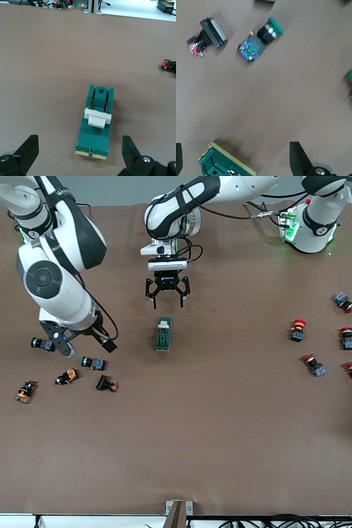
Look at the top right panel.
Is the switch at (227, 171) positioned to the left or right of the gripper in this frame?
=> left
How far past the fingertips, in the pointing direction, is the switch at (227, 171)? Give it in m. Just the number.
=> 0.169
